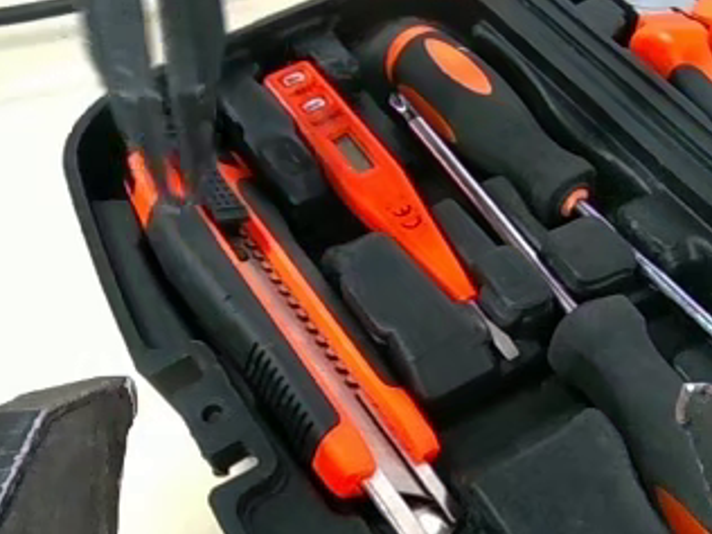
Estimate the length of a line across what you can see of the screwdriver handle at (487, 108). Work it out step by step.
True size ≈ 2.3 cm
Opposite edges: (453, 144), (510, 86)
Size in the image = √((510 - 453)² + (144 - 86)²) = 81 px
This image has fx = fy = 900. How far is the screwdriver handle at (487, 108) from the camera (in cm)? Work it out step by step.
Depth = focal length · true size / size in the image = 900 · 2.3 / 81 = 25.6 cm
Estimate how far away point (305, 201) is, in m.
0.250
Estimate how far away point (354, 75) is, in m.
0.271
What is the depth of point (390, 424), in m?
0.204
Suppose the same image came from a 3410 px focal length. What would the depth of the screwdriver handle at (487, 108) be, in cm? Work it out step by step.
Depth = focal length · true size / size in the image = 3410 · 2.3 / 81 = 96.8 cm
